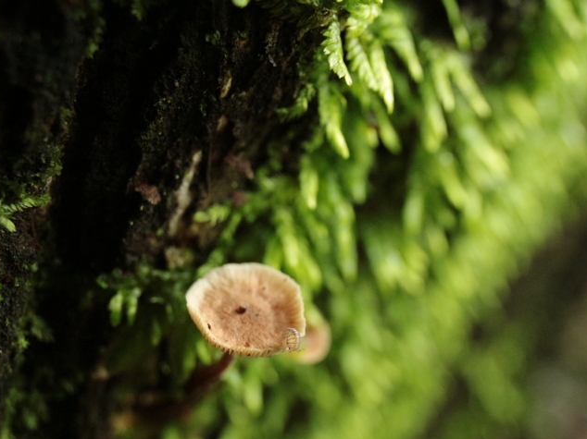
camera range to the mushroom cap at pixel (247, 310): 0.075 m
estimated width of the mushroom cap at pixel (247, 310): 0.013 m
